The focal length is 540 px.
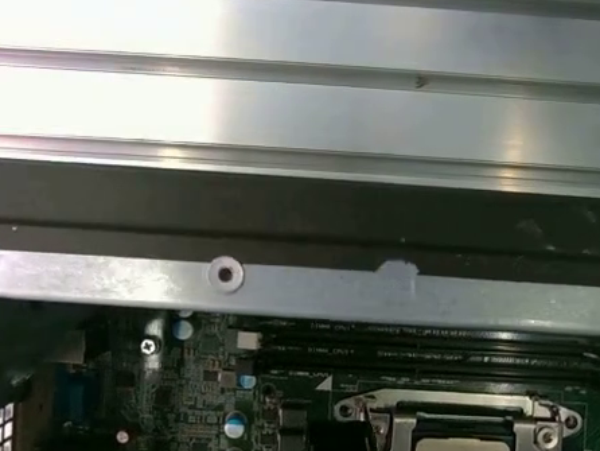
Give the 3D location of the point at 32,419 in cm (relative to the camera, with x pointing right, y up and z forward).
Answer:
(-9.6, -6.9, 18.9)

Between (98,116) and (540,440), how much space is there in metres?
0.235

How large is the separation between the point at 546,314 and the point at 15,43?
25.9 centimetres

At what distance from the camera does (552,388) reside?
21.7 centimetres

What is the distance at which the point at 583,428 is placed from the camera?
217 mm

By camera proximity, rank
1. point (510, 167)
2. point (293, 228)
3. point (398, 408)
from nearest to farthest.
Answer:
point (293, 228) < point (398, 408) < point (510, 167)

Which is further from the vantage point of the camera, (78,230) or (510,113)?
(510,113)

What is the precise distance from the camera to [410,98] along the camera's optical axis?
25.2 centimetres

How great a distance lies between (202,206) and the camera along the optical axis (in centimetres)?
7.0

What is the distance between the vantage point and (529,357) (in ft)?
0.710

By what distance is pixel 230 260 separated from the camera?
0.233 feet

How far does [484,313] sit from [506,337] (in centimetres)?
16.1

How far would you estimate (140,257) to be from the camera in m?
0.071

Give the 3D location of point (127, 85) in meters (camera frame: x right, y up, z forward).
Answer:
(-0.080, 0.064, 0.247)

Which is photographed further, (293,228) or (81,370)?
(81,370)

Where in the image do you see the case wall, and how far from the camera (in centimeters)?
[310, 218], 7.0 centimeters

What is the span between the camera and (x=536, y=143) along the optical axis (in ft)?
0.820

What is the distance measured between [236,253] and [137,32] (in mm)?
211
